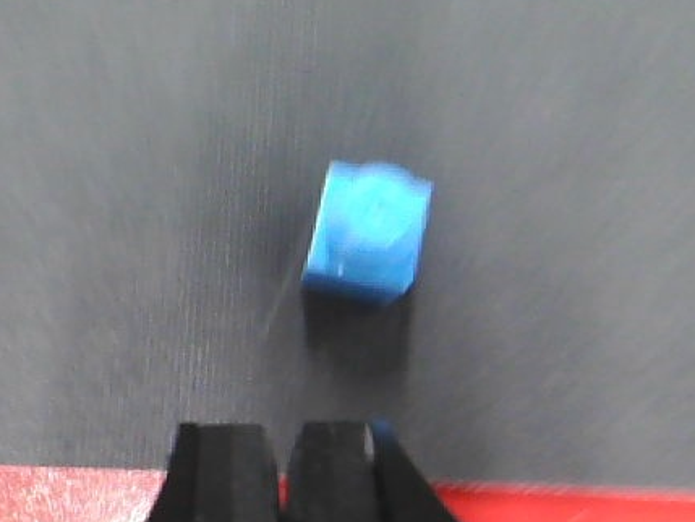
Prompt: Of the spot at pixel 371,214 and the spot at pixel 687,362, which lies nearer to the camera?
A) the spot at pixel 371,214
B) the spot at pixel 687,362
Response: A

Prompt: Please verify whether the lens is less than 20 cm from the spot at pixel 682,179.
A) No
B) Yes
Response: A

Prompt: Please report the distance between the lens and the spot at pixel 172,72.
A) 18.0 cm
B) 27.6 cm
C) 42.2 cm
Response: B

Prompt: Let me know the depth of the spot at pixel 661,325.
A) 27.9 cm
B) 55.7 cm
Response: A

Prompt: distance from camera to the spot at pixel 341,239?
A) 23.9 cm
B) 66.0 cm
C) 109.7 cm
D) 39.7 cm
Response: A

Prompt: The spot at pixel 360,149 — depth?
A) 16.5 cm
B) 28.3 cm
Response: B

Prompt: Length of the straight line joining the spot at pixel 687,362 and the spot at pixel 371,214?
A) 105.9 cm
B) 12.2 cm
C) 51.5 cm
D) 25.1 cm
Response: B

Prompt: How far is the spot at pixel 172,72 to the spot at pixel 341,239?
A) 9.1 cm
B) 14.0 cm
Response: A

